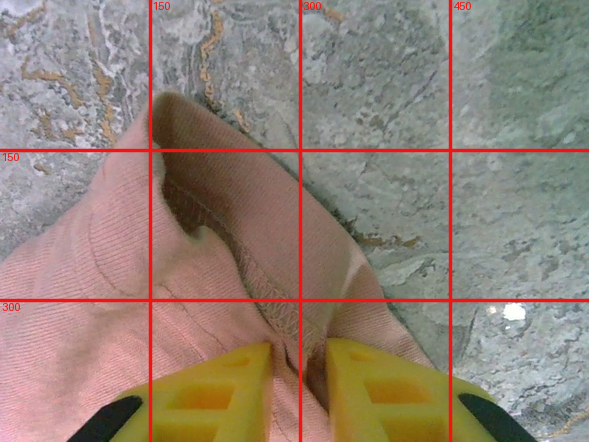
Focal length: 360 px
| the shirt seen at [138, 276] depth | 72mm. |
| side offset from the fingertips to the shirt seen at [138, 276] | 33mm left. |
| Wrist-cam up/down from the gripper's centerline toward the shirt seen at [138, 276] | Up. |
